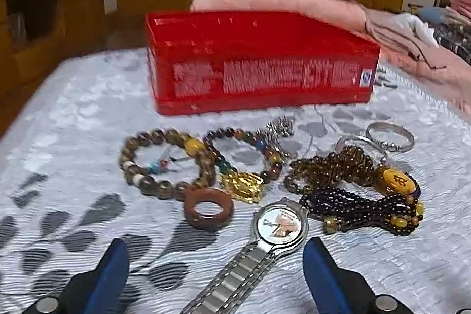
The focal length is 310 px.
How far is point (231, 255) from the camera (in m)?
0.156
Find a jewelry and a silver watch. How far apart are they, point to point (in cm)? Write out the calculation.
Jewelry: at (209, 223), depth: about 16.9 cm
Silver watch: at (279, 223), depth: about 16.5 cm
Difference in the image plane: about 3.8 cm
Depth difference = 16.9 - 16.5 = 0.4 cm
Straight-line distance = sqrt(difference in the image plane^2 + depth difference^2) = sqrt(3.8^2 + 0.4^2) = 3.8 cm
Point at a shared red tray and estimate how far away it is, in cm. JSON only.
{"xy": [209, 61], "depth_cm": 26.0}
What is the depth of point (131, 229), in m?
0.167
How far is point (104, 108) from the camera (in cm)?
29.8
